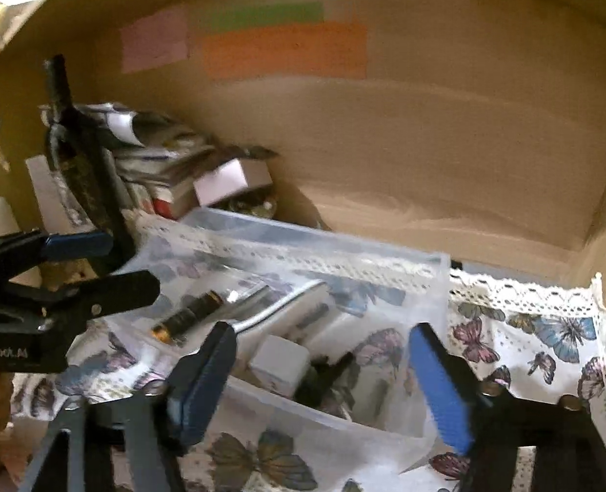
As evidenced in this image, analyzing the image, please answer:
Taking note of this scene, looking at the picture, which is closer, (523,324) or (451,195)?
(523,324)

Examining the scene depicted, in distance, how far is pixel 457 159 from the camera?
29.3cm

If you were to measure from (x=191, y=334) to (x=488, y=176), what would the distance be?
1.153 ft

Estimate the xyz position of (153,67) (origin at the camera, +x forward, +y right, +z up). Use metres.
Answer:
(0.351, -0.227, 0.266)

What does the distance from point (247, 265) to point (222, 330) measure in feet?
0.784

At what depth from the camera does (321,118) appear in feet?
1.069

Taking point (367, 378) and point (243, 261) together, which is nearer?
point (367, 378)

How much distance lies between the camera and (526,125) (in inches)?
9.31

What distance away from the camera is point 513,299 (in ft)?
0.860

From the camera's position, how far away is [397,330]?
0.259 m

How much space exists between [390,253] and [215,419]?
198mm

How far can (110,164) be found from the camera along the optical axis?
0.980ft

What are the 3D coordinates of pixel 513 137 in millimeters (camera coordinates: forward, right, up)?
(251, 224, 120)

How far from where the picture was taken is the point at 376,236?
15.23 inches

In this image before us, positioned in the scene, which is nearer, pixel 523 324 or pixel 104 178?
pixel 523 324

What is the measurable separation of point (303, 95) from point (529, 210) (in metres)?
0.300

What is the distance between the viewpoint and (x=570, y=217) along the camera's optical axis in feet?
0.852

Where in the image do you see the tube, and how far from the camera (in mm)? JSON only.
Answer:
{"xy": [187, 313], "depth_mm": 267}
